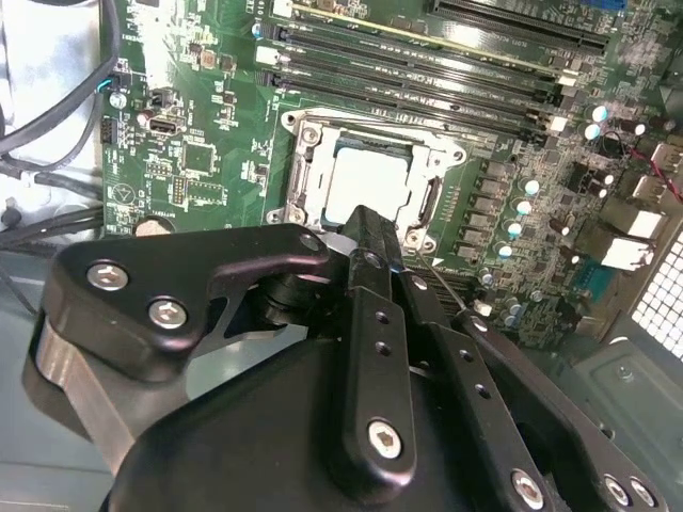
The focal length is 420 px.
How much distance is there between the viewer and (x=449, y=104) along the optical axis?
224 mm

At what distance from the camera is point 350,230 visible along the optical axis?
0.153 metres

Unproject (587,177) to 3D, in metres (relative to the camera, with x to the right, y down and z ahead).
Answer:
(0.140, -0.043, 0.237)

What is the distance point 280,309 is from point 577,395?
0.209 m

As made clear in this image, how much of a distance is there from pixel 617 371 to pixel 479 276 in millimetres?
89

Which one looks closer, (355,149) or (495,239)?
(355,149)

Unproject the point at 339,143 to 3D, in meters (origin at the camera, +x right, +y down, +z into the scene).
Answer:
(0.000, -0.059, 0.227)

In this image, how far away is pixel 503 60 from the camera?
0.211m

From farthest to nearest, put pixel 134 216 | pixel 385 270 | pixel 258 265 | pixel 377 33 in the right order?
pixel 134 216 > pixel 377 33 > pixel 385 270 > pixel 258 265

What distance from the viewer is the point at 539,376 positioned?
106mm

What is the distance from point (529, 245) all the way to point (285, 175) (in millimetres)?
158

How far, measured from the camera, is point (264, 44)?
0.683ft

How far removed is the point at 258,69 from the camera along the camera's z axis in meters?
0.214

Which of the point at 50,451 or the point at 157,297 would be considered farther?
the point at 50,451

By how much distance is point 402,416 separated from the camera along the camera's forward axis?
0.068 m

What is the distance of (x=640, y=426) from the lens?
201 millimetres

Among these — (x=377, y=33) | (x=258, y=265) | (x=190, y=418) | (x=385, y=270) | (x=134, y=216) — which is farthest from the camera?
(x=134, y=216)

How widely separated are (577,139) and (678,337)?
0.117m

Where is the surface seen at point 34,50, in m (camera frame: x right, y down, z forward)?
(-0.158, -0.105, 0.217)

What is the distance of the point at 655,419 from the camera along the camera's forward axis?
0.199m

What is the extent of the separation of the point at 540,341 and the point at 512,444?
0.830 ft

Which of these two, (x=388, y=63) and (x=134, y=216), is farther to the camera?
(x=134, y=216)

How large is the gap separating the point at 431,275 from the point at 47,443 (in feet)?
0.765
